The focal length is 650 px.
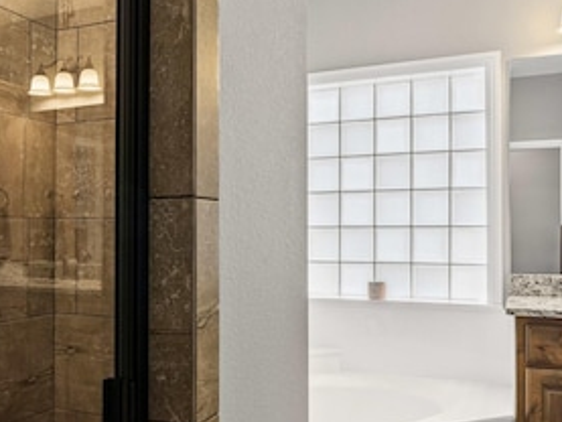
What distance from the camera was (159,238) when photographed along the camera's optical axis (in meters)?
0.88

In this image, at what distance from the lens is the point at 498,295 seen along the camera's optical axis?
3.29 m

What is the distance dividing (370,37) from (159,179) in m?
2.93

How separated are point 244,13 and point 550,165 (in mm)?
2553

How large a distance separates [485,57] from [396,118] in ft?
1.76

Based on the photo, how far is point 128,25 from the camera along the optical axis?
877 millimetres

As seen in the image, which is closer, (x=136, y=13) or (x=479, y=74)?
(x=136, y=13)

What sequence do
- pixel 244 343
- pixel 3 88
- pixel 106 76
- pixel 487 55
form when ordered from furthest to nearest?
pixel 487 55 > pixel 244 343 > pixel 106 76 > pixel 3 88

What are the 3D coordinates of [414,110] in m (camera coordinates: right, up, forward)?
(0.71, 0.53, 3.51)

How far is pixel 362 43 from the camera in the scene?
11.9ft

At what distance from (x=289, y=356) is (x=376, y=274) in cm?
232

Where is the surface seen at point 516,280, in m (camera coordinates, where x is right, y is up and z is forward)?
(1.17, -0.35, 3.29)

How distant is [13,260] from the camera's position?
710 millimetres

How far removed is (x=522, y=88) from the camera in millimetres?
3297

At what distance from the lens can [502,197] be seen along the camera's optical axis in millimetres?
3308

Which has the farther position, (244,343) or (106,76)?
(244,343)

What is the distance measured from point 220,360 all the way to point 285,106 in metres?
0.57

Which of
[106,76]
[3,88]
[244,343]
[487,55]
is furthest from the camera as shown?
[487,55]

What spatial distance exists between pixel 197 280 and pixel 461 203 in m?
2.74

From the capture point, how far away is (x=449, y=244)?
3422mm

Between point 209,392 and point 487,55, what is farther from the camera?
point 487,55

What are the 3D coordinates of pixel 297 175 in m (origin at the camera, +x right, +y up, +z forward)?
(0.03, 0.07, 1.39)

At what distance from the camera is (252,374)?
3.67 feet
